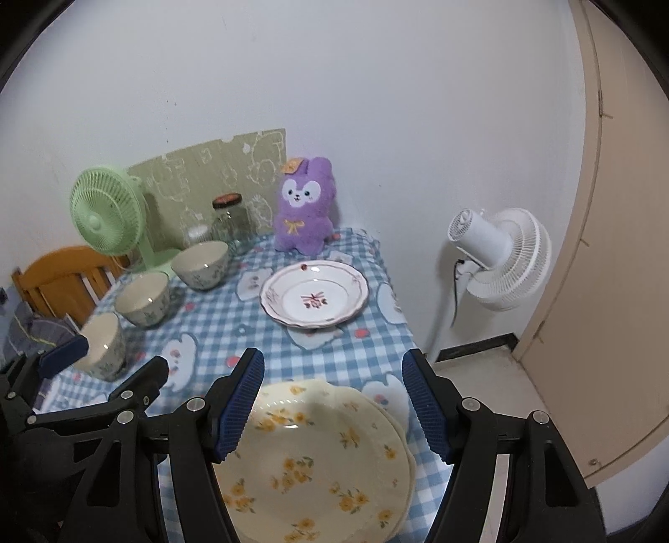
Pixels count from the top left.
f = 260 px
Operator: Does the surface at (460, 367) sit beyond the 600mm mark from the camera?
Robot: yes
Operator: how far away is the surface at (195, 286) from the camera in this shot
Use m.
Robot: 0.45m
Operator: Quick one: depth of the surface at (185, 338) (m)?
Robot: 0.38m
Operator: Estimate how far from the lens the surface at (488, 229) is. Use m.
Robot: 0.52m
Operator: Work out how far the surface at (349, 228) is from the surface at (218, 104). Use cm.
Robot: 47cm
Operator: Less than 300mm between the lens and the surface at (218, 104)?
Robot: no
